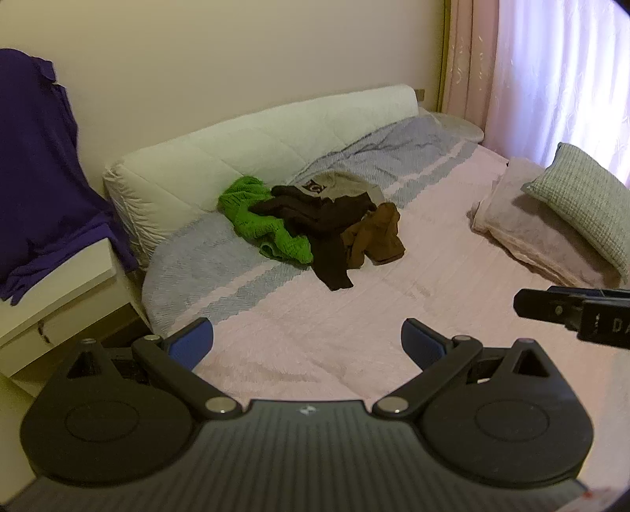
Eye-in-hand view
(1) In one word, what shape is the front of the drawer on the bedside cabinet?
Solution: Rectangular
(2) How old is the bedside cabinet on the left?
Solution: Can't tell from the photo
(3) How far is the green knit @ column 268, row 225 located from the spot @ column 524, row 232 in cm? No need to be exact. Write numbers in words.
Solution: seventy-four centimetres
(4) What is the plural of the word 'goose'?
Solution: Geese
(5) At what distance from the camera does the pink bedspread @ column 433, row 276 appear in cm? No need to be exact. Write numbers in words.
Solution: seventy-three centimetres
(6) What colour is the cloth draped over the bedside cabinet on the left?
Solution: Dark purple
(7) From where the camera stands, is point column 284, row 129 or the dark brown garment @ column 323, row 229 closer?
Solution: the dark brown garment @ column 323, row 229
(8) Which one is more distant from the lens: the green knit @ column 268, row 225 or the white padded headboard @ column 256, row 146?
Solution: the white padded headboard
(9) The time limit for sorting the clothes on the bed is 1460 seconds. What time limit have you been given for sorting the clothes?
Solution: 1460 seconds
